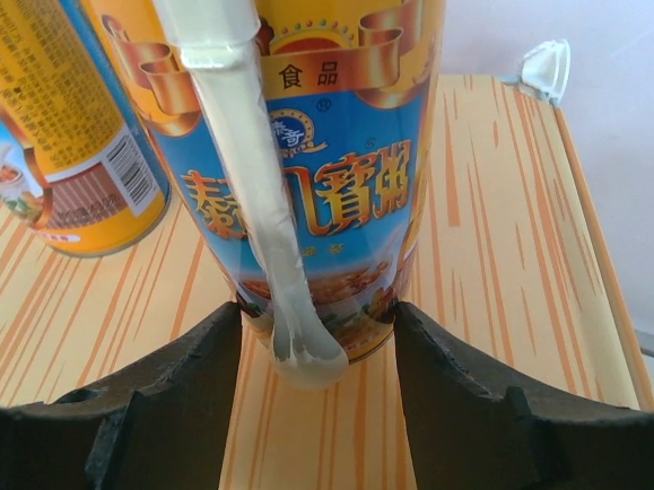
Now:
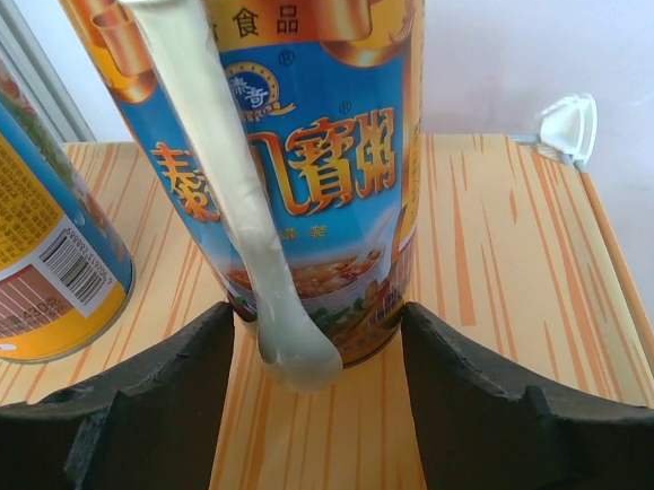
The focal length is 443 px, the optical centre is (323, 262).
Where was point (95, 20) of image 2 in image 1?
moved
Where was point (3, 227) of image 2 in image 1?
[84, 126]
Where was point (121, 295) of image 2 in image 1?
[161, 203]
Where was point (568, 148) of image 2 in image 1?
[545, 87]
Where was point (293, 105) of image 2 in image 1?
moved
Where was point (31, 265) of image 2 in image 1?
[100, 163]
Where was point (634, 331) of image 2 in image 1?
[586, 228]
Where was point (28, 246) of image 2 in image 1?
[100, 145]
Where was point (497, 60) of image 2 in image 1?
[488, 12]
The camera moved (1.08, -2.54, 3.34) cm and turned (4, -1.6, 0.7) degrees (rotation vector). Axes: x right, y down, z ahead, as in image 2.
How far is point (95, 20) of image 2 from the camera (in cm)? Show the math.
In image 1: it moved, so can't triangulate
Depth ≈ 6.0 cm
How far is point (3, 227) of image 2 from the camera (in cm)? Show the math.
In image 1: (84, 126)
Lens distortion: small
Corrected for the turn = (84, 126) rotated by (-4, 1.6, -0.7) degrees = (103, 164)
Parallax in x = 103 − 3 = 100 px
Pixels from centre = 103 − 323 = -220 px
Depth = (focal length × move right − pixels from centre × move ahead) / parallax = (443 × 1.08 − (-220) × 3.34) / 100 = (478.44 − (-734.8)) / 100 = 1213.24 / 100 = 12.1 cm
